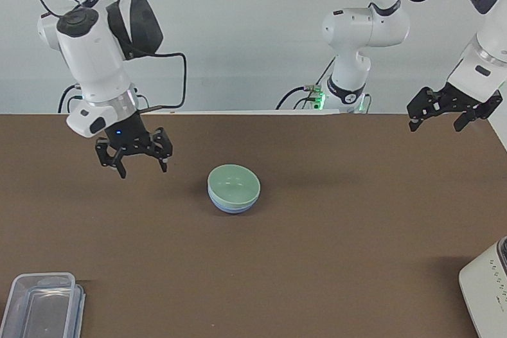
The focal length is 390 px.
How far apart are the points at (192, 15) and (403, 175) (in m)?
1.069
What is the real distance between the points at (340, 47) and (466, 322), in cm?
79.2
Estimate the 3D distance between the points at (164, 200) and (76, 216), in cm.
22.8
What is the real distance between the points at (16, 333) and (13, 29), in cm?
134.8
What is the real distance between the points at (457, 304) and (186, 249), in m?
0.643
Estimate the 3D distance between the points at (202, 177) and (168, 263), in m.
0.269
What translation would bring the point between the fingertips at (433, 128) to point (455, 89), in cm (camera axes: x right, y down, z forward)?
-2.7, -4.5, -12.1
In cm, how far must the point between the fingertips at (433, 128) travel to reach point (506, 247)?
28.6
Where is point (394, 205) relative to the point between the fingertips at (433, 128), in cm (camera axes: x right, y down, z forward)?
4.1, 16.4, 27.6
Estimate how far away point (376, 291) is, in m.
0.920
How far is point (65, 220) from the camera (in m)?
1.013
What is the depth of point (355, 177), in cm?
111.0
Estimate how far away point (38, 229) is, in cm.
99.4
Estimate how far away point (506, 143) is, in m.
1.208
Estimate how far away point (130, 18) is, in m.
0.690
